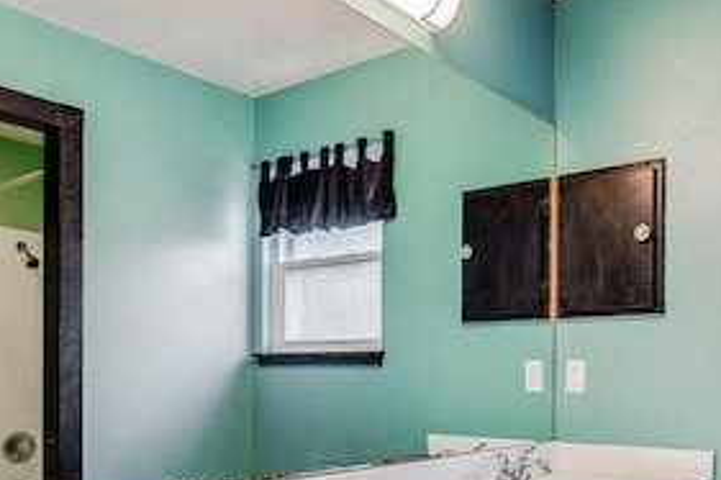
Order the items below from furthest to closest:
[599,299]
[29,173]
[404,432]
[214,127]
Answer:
[599,299] > [404,432] > [214,127] > [29,173]

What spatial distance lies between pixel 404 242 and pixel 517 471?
753 millimetres

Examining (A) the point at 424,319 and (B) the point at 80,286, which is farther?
(A) the point at 424,319

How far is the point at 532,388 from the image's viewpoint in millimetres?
2176

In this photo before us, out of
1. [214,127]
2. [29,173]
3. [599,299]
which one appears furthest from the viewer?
[599,299]

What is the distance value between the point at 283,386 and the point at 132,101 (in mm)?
612

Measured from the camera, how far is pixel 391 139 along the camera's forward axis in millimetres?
1896

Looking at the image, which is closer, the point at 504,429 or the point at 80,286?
the point at 80,286

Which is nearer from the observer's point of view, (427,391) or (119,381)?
(119,381)

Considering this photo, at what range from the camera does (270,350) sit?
153cm

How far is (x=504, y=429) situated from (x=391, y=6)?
3.99 ft

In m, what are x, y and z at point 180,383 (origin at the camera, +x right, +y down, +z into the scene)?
(-0.33, 0.28, 1.39)

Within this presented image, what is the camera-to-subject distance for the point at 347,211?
1.75 m

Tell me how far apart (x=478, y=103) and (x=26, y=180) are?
1.31 m

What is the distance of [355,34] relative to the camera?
1816 mm

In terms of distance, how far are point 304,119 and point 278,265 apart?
33 centimetres

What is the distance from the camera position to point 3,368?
3.76 feet

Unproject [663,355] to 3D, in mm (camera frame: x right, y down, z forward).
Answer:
(933, 349, 2035)

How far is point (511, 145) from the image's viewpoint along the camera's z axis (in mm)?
2248

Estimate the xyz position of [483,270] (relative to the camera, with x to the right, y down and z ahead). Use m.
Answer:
(0.37, 0.09, 2.09)

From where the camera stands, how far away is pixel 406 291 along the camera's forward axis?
6.18 feet

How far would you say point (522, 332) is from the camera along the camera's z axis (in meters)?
2.17

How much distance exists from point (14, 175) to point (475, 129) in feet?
4.22
